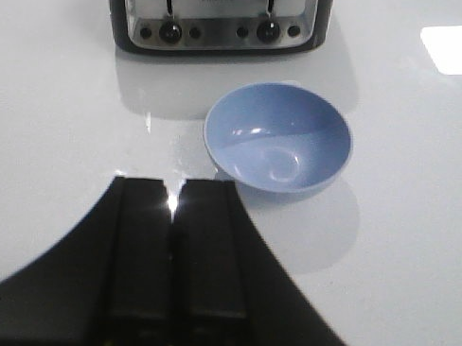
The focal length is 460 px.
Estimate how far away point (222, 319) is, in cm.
6.9
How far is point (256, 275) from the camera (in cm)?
7.9
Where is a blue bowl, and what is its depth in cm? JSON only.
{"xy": [274, 136], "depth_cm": 48.4}
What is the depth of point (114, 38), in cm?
58.4
